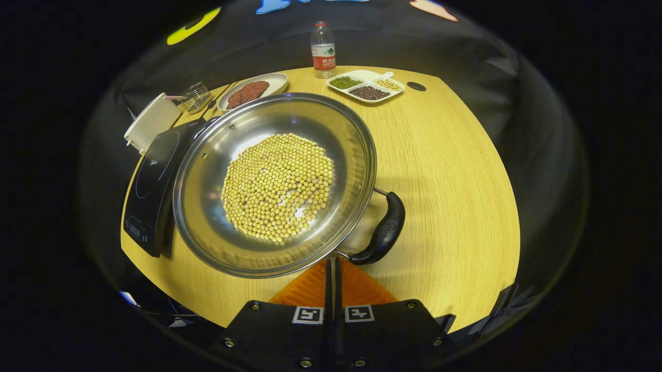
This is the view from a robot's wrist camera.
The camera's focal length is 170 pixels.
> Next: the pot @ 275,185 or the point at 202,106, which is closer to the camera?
The pot @ 275,185
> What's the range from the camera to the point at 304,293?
8.5 centimeters
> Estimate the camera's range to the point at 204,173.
22.0 centimeters
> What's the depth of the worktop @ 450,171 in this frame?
22.2 centimeters
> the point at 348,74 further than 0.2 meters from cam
Yes
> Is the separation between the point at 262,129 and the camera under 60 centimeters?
Yes
